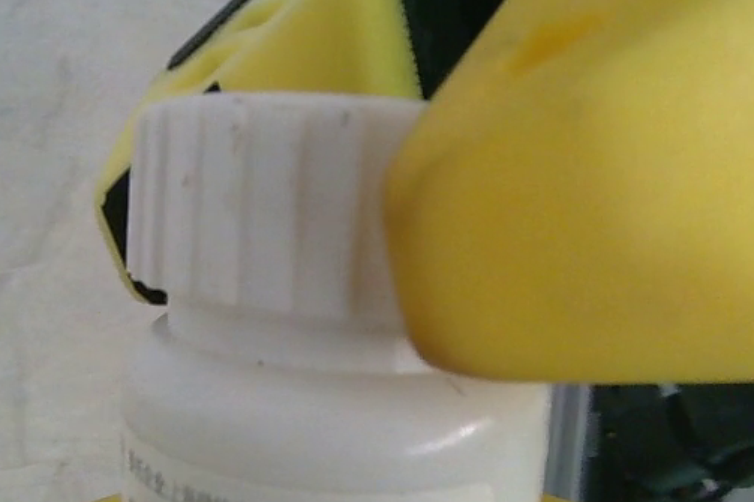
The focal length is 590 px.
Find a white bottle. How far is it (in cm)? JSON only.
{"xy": [332, 490], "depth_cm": 4.3}
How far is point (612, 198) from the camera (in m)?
0.037
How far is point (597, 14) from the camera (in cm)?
3.7
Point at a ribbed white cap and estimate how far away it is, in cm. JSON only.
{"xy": [258, 186], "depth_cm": 4.2}
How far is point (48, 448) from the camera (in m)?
0.290
